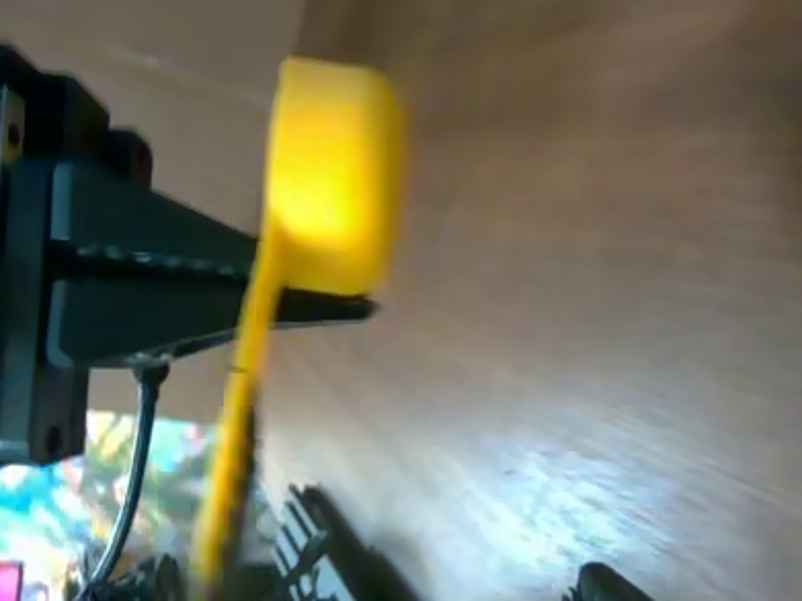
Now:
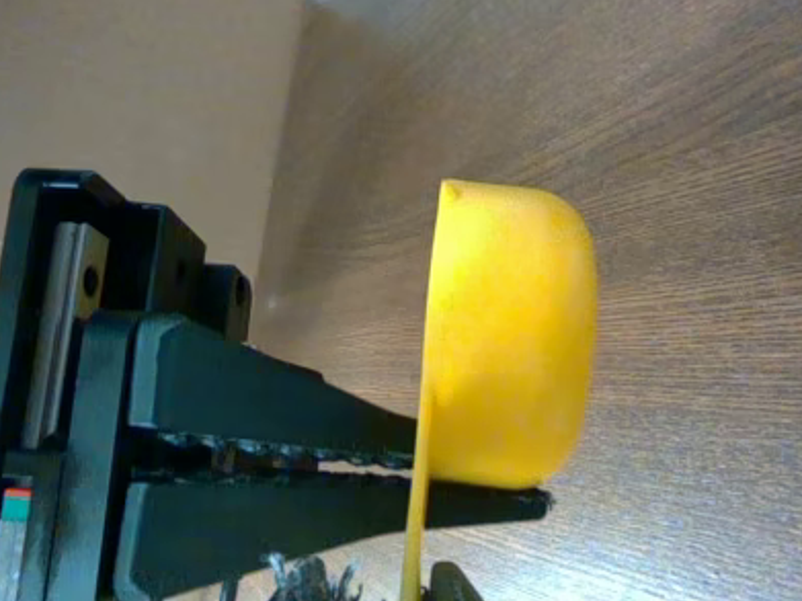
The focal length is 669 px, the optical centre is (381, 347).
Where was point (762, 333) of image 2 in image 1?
[753, 191]
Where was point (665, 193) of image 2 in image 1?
[695, 30]
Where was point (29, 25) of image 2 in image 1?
out of view
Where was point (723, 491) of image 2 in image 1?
[684, 338]
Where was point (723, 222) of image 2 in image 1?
[744, 69]
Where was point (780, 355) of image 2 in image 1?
[764, 215]
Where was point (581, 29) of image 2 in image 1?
out of view
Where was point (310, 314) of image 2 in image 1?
hidden
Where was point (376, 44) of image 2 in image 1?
out of view
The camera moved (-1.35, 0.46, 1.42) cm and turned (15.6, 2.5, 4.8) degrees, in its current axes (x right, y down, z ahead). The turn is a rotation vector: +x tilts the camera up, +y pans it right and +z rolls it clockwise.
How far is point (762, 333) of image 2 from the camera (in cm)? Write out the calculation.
Match in image 1: (753, 191)
Lens distortion: small
Corrected for the turn = (753, 191) rotated by (-15.6, -2.5, -4.8) degrees = (699, 349)
Disparity in x = 699 - 762 = -63 px
Pixels from centre = 699 - 381 = 318 px
Depth = (focal length · move right - pixels from centre · move ahead) / disparity = (669 · (-1.35) - 318 · 1.42) / (-63) = (-903.15 - 451.56) / (-63) = -1354.71 / (-63) = 21.5 cm
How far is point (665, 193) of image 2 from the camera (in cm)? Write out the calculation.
Match in image 1: (695, 30)
Lens distortion: small
Corrected for the turn = (695, 30) rotated by (-15.6, -2.5, -4.8) degrees = (617, 215)
Disparity in x = 617 - 665 = -48 px
Pixels from centre = 617 - 381 = 236 px
Depth = (focal length · move right - pixels from centre · move ahead) / disparity = (669 · (-1.35) - 236 · 1.42) / (-48) = (-903.15 - 335.12) / (-48) = -1238.27 / (-48) = 25.8 cm
